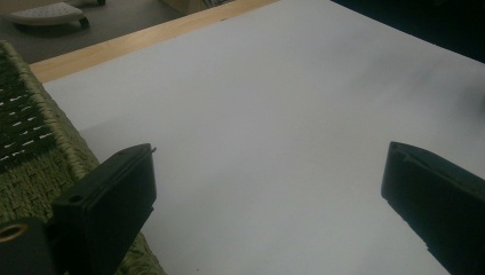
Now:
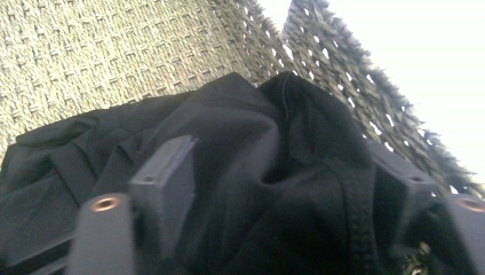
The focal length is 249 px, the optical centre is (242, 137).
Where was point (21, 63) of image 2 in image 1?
out of view
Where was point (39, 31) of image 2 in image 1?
out of view
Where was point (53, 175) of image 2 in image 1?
out of view
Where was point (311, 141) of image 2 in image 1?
out of view
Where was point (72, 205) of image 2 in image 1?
out of view
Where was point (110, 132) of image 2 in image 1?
out of view
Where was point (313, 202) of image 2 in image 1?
out of view
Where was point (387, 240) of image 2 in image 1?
out of view
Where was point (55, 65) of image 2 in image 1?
out of view
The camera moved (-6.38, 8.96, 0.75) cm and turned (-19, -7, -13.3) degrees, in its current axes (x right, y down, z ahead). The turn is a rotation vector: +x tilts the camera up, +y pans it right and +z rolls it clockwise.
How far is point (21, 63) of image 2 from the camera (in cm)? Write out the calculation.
Match in image 1: out of view, so can't triangulate
Depth by eye ≈ 20.7 cm
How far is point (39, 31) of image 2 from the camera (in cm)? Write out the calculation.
Match in image 1: out of view, so can't triangulate
Depth by eye ≈ 21.8 cm
